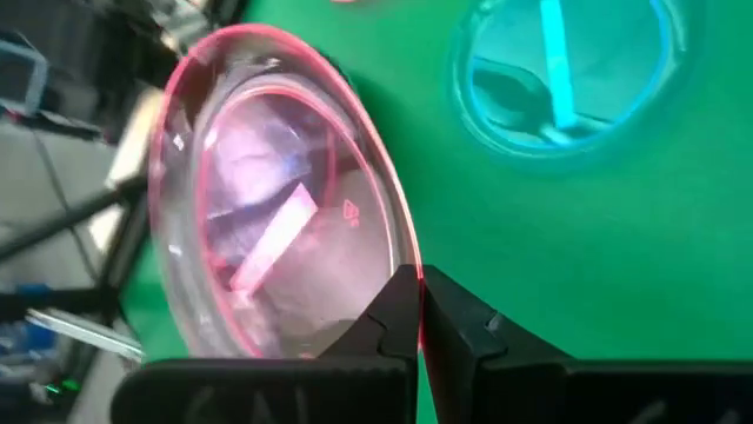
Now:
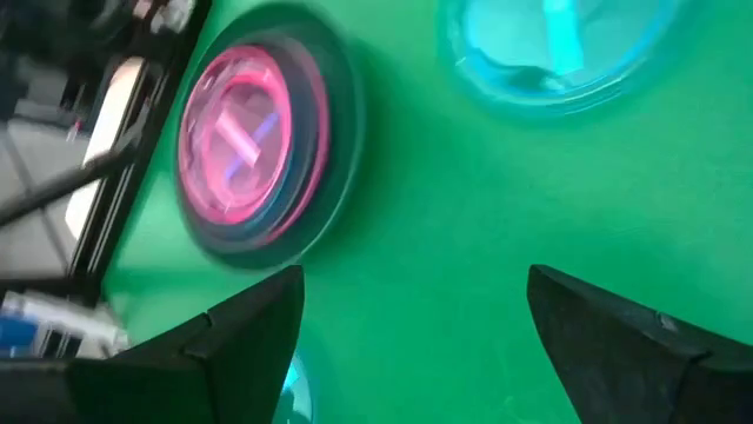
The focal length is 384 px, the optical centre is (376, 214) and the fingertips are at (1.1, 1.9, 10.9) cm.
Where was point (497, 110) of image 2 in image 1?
[500, 158]
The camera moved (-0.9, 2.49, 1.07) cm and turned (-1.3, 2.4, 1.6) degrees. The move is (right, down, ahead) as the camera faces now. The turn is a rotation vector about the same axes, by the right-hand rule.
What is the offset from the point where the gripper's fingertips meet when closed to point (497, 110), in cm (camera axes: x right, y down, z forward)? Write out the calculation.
Same point in image 1: (500, 158)
Lens distortion: small
With the camera's turn undone = (500, 158) rotated by (1.3, -2.4, -1.6) degrees = (481, 147)
Disparity in y = 147 - 110 = 37 px
Pixels from centre = 147 - 214 = -67 px
Depth = (focal length × move down - pixels from centre × move ahead) / disparity = (384 × 2.49 - (-67) × 1.07) / 37 = (956.16 - (-71.69)) / 37 = 1027.85 / 37 = 27.8 cm
Right of the camera = (x - centre x) × depth / focal length = (497 - 376) × 27.8 / 384 = 8.8 cm
Down from the camera = (y - centre y) × depth / focal length = (110 - 214) × 27.8 / 384 = -7.5 cm
From the fingertips = (right, down, depth) - fingertips = (8.8, -7.5, 27.8) - (1.1, 1.9, 10.9) = (7.7, -9.4, 16.9) cm
Between the fingers? no
